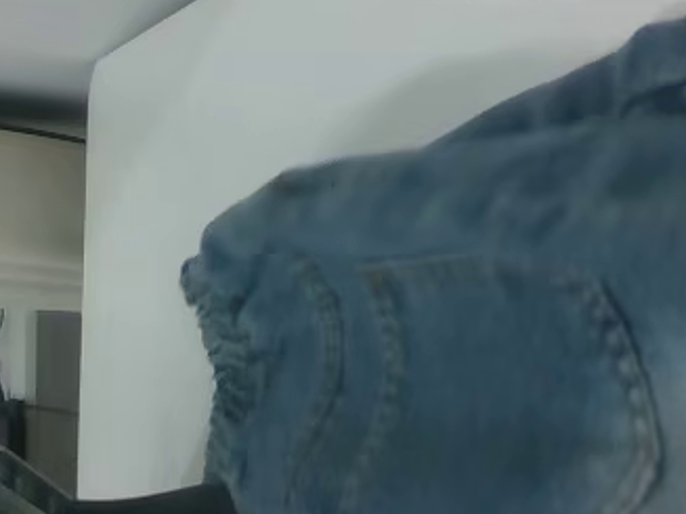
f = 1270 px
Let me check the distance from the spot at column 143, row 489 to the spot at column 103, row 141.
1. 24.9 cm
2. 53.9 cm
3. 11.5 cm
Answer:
1.
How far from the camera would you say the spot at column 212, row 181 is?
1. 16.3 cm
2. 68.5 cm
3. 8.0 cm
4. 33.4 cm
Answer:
2.
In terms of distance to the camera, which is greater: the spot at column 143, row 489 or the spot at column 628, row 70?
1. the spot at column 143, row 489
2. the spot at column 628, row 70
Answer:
1.
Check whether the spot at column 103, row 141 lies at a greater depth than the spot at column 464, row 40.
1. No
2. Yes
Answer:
2.
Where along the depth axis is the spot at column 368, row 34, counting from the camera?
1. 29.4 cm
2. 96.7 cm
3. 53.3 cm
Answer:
3.
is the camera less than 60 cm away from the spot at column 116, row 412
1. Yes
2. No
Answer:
2.
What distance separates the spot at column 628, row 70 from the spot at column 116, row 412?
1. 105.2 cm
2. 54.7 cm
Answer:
2.
